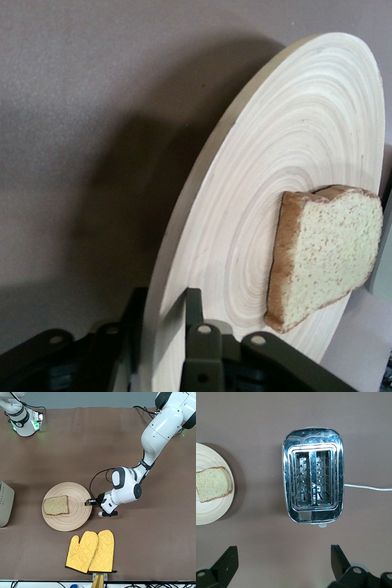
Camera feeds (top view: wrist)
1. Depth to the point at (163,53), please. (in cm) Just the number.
15.2
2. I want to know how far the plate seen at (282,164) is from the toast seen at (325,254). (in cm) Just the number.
9.3
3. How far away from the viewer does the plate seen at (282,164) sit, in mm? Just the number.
213
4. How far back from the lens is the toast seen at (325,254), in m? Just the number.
0.256
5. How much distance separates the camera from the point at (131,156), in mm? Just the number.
152
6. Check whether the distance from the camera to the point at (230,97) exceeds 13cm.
Yes
